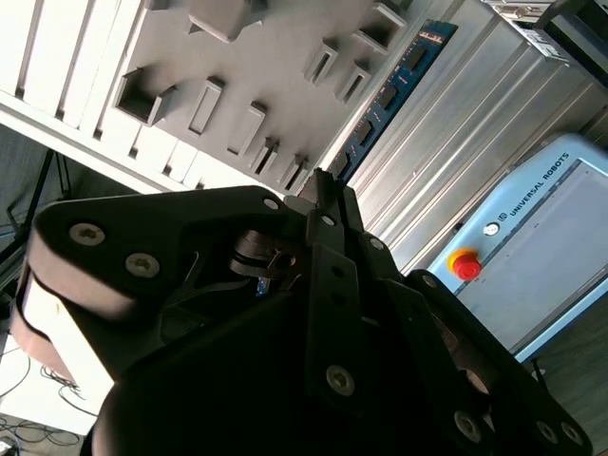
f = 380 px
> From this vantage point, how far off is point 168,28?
Around 340 mm.
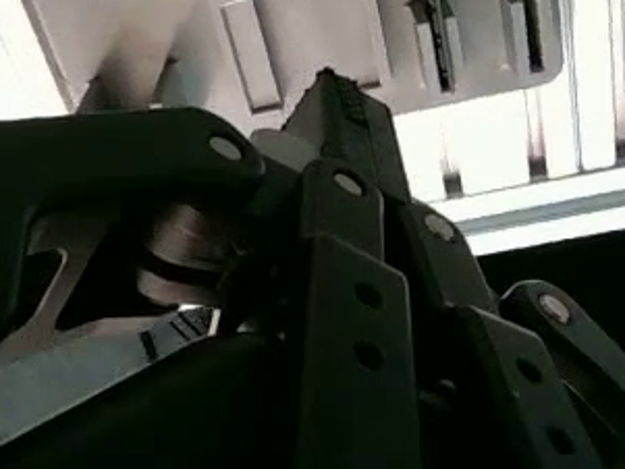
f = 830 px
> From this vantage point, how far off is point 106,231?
Around 105 mm.
